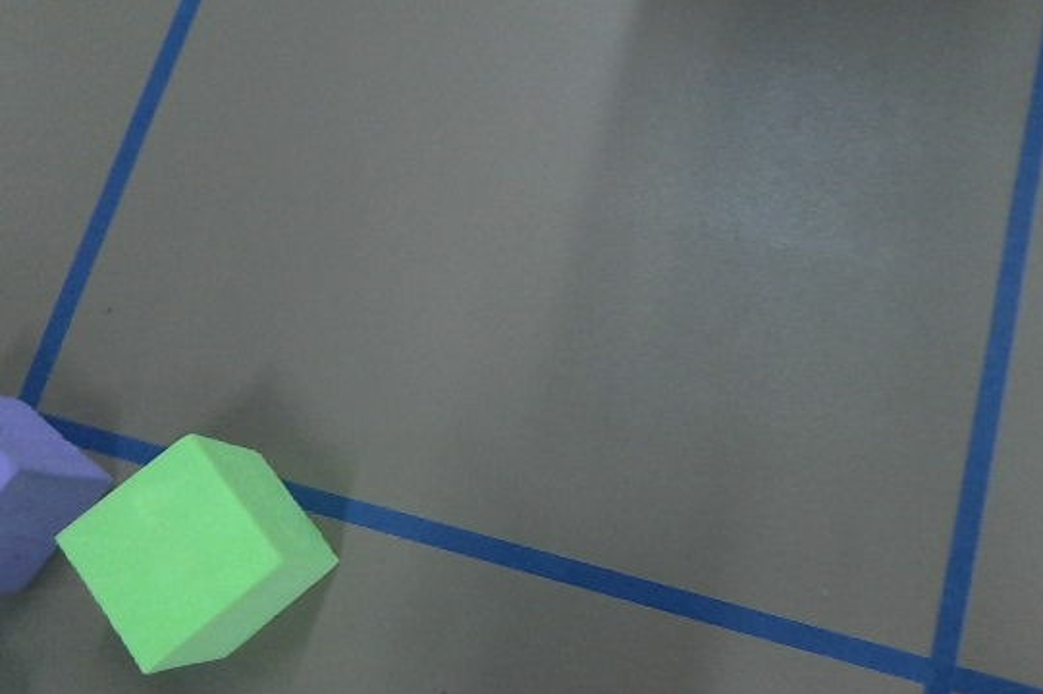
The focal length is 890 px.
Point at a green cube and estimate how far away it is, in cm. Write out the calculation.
Position in the image: (199, 548)
Edges: (133, 475), (253, 630)
Apparent size = sqrt((253 - 133)**2 + (630 - 475)**2) = 196 px
Physical size ~ 7.6 cm
Distance = focal length * physical size / apparent size = 890 * 7.6 / 196 = 34.5 cm
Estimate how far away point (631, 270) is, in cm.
38.7
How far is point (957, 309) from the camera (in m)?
0.374
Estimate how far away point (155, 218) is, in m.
0.407
